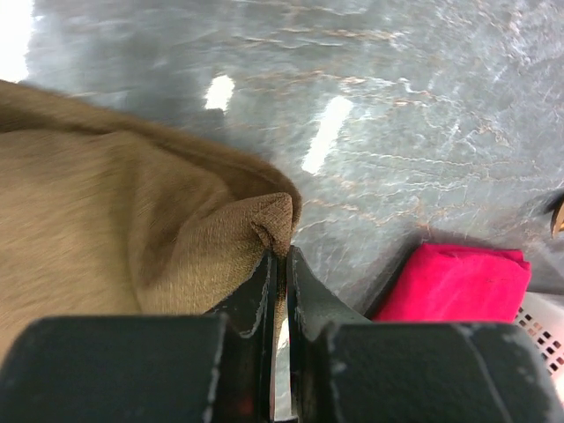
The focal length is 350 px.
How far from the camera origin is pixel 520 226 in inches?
13.96

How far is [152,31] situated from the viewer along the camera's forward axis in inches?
5.12

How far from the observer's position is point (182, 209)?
0.17m

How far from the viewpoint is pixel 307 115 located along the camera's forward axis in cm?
17.8

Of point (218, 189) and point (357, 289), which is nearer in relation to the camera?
point (218, 189)

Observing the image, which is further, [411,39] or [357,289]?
[357,289]

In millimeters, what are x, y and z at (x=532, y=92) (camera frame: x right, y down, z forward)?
(175, -85, 243)

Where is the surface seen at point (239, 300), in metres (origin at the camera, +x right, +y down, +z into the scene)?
(-0.012, 0.023, 0.089)

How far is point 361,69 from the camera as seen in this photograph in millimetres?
176

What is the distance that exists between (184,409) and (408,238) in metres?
0.27

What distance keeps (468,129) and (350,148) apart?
9.6 cm

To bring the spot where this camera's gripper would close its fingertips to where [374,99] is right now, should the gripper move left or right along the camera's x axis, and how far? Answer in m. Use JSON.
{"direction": "right", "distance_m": 0.050}

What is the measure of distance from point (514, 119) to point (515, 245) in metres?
0.18

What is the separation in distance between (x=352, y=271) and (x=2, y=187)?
0.728 feet

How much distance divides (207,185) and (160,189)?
2.2 centimetres

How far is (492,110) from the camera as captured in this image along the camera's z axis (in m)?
0.24

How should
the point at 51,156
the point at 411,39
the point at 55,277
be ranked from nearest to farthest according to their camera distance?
1. the point at 51,156
2. the point at 55,277
3. the point at 411,39

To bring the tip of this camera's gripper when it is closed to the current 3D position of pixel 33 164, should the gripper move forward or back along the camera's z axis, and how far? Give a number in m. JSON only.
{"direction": "back", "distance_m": 0.018}

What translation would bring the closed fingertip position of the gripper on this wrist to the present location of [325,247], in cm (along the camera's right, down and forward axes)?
(2.9, 0.5, 9.4)

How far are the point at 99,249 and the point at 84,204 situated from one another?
0.03 metres

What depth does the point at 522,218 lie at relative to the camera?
346 mm

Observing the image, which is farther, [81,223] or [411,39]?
[411,39]

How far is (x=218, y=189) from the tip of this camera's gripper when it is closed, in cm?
5.0

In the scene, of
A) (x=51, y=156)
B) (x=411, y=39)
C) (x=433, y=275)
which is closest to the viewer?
(x=51, y=156)

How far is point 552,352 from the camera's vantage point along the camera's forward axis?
0.03 m

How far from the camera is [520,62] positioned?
220 millimetres

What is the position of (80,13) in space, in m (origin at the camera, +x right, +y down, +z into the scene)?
(-0.072, -0.069, 0.119)
